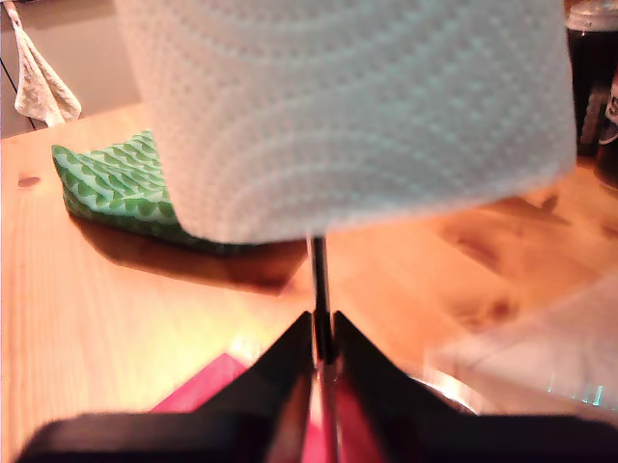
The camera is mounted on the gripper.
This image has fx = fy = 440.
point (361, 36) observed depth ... 2.5in
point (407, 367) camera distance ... 8.6in
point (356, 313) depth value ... 10.0in
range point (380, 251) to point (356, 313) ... 2.4in
